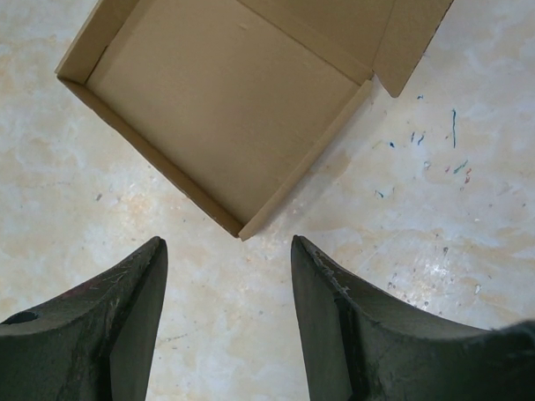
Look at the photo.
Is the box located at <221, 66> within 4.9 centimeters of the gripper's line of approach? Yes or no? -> yes
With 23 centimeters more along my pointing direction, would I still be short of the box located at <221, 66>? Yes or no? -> no
